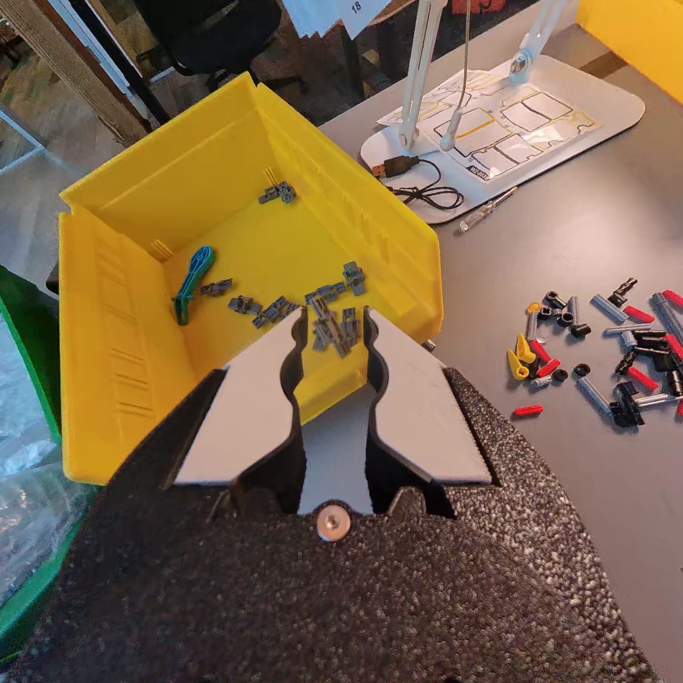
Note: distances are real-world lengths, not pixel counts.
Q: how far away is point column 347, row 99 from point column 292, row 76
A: Approximately 616 mm.
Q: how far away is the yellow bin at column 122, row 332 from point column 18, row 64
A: Approximately 6832 mm.
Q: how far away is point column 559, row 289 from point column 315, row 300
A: Approximately 190 mm.
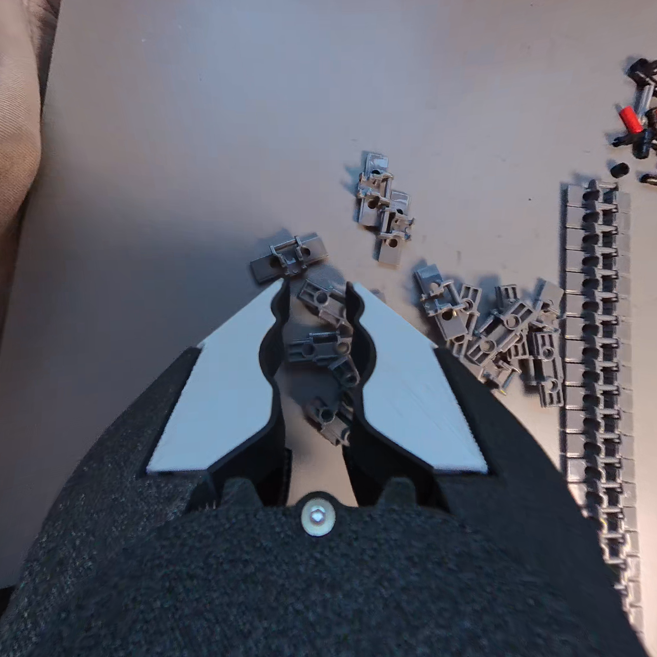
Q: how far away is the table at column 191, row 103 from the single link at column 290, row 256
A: Approximately 92 mm.
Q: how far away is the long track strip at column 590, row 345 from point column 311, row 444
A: Approximately 154 mm.
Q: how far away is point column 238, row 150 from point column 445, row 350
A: Approximately 139 mm.
